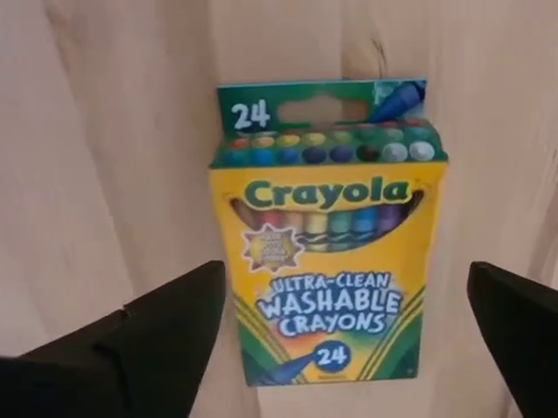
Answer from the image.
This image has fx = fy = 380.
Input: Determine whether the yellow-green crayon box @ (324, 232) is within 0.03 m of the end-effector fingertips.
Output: Yes.
